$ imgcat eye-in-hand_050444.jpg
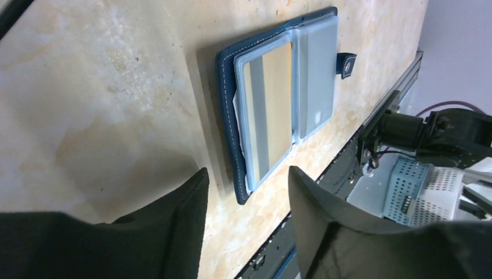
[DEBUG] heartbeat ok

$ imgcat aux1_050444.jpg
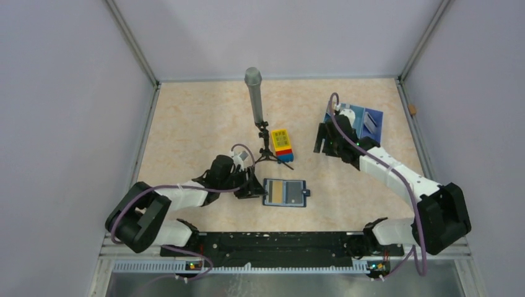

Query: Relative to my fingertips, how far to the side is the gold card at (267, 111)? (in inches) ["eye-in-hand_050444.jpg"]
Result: 0.5 inches right.
